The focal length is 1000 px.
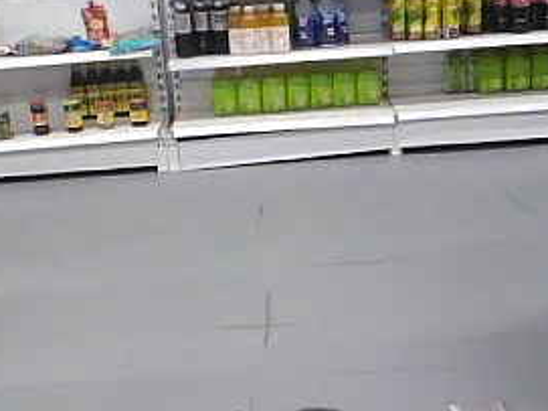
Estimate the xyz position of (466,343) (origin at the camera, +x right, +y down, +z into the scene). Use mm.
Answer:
(453, 326, 2350)

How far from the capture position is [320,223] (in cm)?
326.4

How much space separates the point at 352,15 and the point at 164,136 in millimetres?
963

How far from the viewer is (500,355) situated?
2.269 metres

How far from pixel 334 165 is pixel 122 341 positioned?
164.0cm

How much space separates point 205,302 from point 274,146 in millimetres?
1405

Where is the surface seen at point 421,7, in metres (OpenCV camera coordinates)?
(0.582, -0.783, 3.981)

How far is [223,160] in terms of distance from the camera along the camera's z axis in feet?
13.178

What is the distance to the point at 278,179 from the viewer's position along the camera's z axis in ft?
12.410

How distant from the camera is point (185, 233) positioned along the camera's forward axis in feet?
10.672

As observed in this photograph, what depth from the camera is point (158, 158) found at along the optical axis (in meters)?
4.006

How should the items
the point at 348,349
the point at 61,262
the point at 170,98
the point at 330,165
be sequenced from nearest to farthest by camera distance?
the point at 348,349
the point at 61,262
the point at 330,165
the point at 170,98

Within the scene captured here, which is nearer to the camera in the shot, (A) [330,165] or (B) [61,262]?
(B) [61,262]

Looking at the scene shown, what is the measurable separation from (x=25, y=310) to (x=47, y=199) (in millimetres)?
1093

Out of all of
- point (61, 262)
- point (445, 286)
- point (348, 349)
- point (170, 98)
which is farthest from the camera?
point (170, 98)

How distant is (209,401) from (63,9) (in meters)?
2.487

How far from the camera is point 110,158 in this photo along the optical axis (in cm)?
399.9

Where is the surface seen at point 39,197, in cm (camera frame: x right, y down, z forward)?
(-88.6, -2.9, 377.9)

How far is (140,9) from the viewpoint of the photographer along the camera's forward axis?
4203 mm

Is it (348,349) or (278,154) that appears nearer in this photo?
(348,349)

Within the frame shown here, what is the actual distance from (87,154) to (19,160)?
27.3 centimetres

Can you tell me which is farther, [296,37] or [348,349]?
[296,37]

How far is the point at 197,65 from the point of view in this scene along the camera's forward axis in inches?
157.25
